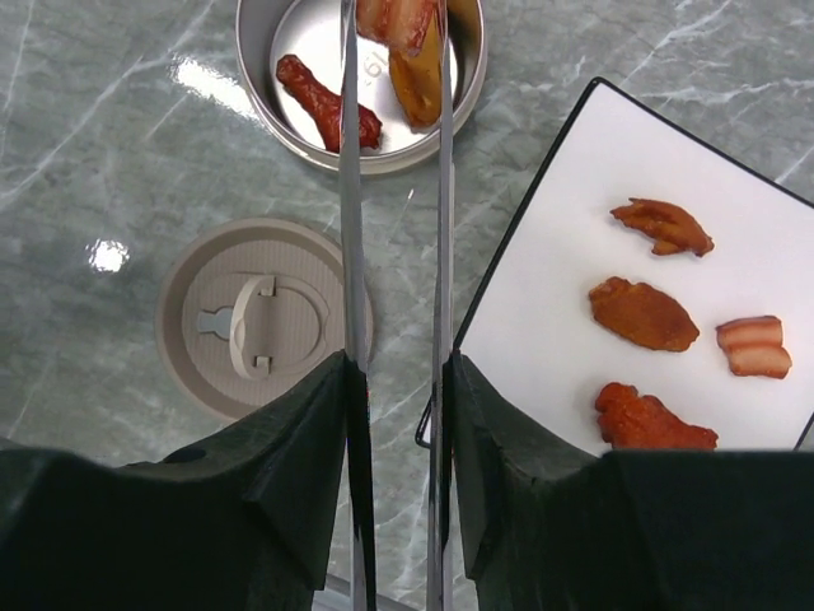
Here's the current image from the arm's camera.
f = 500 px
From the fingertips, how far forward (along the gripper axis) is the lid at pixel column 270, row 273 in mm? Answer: About 102 mm
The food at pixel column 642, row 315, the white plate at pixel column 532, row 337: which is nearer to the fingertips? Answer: The white plate
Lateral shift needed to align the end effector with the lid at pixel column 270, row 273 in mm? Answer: 74 mm to the left
